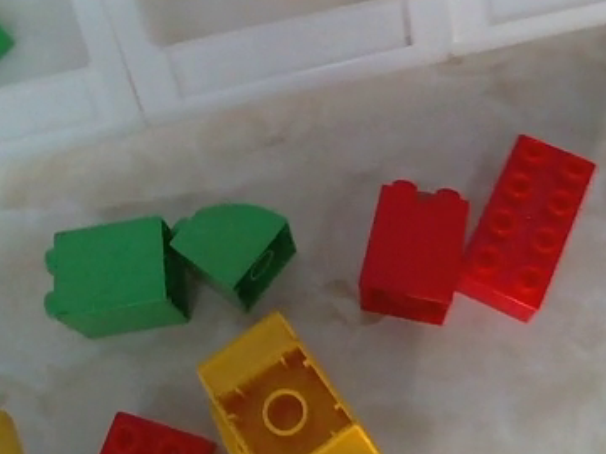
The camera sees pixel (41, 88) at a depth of 245 millimeters.
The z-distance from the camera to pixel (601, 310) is 240 millimeters.
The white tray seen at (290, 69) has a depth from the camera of 250 millimeters.
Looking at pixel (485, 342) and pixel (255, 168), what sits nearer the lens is pixel (485, 342).
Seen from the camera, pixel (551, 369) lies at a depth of 235 millimeters.
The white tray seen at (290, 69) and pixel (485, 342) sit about 125 millimeters from each other.
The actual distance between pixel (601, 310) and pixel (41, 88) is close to 222 millimeters.
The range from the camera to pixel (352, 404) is 237 millimeters.
